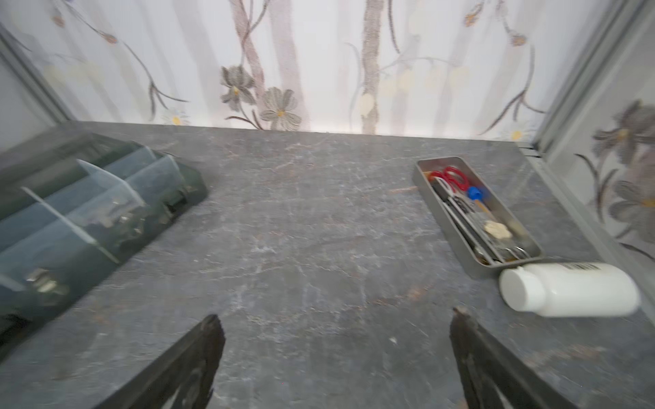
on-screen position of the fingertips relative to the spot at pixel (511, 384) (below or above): above
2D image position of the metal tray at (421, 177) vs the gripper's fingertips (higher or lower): higher
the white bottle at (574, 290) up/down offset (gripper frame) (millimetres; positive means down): +93
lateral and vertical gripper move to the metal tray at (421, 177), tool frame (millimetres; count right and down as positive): [+145, +58]
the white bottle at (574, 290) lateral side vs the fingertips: right
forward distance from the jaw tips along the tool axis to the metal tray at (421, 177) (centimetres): 28.9
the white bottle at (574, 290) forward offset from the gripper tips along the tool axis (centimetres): 10.0
